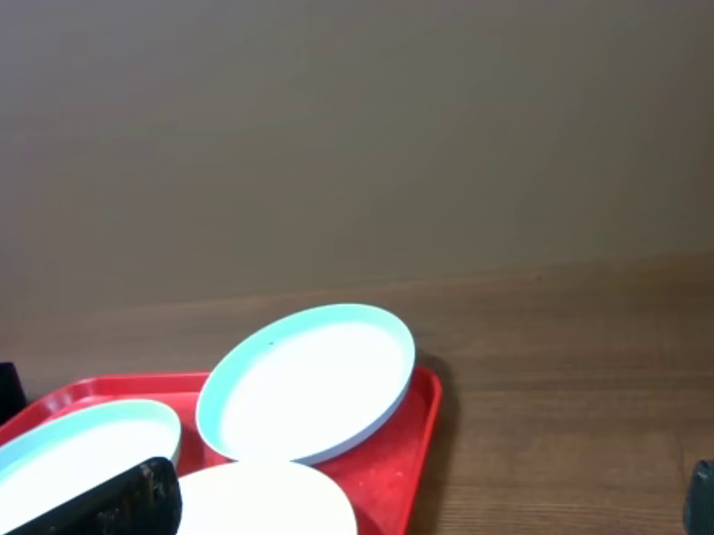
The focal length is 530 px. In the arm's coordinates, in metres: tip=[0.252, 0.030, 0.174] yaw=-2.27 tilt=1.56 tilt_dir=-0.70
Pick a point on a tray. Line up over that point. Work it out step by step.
Tray: pixel (412, 456)
Spot straight below the gripper: below the image
Error right in the image ≈ -0.047 m
Error up in the image ≈ 0.213 m
Image right, in the arm's axes = (cos(yaw), sin(yaw)) = (cos(-2.27), sin(-2.27)) = (-0.644, -0.765)
Image up, in the arm's axes = (-sin(yaw), cos(yaw)) = (0.765, -0.644)
Move = error right · image right + error up · image up = -0.047 · (-0.644, -0.765) + 0.213 · (0.765, -0.644) = (0.193, -0.101) m
Target = tip + move = (0.252, 0.030) + (0.193, -0.101) = (0.445, -0.071) m
Distance to move = √(0.193² + (-0.101)²) = 0.218 m
Already lined up (within 0.02 m)? 0.218 ≥ 0.02, so no
